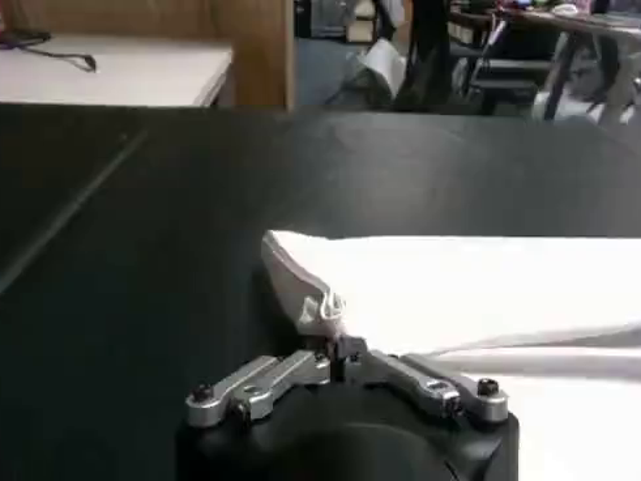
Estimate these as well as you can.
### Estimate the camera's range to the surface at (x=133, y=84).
Roughly 64.2 centimetres from the viewpoint.

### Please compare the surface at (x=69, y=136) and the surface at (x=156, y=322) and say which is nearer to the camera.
The surface at (x=156, y=322) is closer.

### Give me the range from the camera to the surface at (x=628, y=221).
The surface at (x=628, y=221) sits about 33.2 centimetres away.

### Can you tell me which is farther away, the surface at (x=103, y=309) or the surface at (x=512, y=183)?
The surface at (x=512, y=183) is farther.

